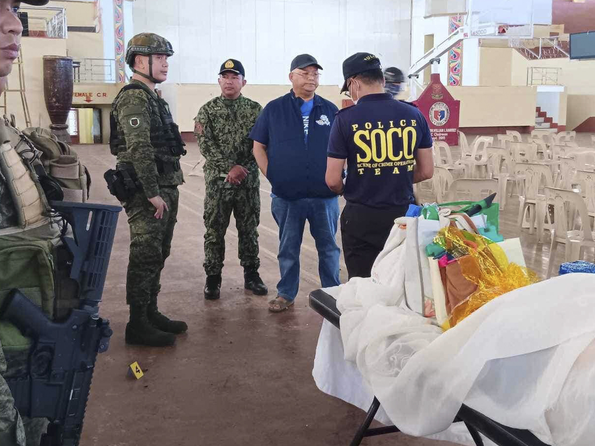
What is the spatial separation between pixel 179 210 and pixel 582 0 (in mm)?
25859

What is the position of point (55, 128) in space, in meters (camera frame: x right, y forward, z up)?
(-5.69, 16.09, 2.23)

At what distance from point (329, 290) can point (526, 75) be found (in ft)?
71.4

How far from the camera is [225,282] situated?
5.23 metres

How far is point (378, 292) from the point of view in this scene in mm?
2285

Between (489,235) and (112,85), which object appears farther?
(112,85)

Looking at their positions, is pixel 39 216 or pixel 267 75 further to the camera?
pixel 267 75

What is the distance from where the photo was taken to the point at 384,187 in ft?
11.4

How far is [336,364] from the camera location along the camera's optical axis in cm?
279

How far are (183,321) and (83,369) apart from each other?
2.93 metres

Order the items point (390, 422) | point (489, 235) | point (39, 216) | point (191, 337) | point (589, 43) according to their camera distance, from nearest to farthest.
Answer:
point (39, 216) < point (489, 235) < point (390, 422) < point (191, 337) < point (589, 43)

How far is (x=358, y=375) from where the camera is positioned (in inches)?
108

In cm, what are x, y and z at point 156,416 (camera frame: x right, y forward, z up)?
(-64, 313, -87)

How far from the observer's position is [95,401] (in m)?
3.27

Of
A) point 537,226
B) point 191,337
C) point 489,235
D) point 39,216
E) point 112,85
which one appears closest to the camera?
point 39,216

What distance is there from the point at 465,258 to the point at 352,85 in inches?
70.4

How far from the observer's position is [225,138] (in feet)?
15.5

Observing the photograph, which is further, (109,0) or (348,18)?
(348,18)

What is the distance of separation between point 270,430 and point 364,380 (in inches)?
37.8

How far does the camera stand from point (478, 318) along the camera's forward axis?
171cm

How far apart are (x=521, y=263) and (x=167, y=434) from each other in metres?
1.70

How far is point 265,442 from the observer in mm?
2915

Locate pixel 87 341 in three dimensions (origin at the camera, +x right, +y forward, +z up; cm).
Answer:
(-42, 140, -24)
